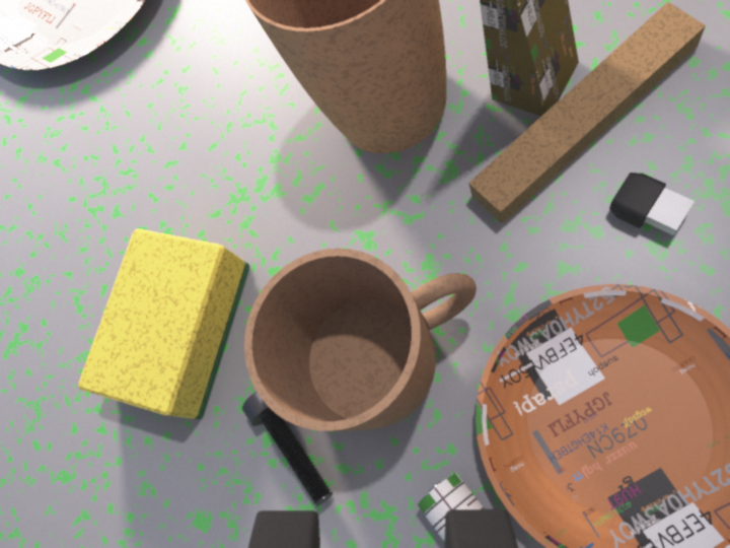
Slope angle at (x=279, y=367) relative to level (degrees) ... 87
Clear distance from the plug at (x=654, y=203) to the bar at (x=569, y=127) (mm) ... 32
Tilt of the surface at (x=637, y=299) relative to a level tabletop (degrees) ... 44
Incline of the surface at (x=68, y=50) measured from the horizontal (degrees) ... 24
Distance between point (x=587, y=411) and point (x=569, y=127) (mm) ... 158
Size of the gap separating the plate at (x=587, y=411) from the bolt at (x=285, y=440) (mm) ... 83
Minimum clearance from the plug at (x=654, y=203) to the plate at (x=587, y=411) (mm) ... 36
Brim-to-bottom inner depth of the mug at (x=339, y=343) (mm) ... 71
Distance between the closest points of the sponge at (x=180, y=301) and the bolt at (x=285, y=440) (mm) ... 31
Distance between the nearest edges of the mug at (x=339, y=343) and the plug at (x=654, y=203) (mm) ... 92
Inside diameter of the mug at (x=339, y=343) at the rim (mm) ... 79
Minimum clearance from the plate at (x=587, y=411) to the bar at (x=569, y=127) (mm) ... 57
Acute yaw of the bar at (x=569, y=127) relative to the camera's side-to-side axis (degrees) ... 40
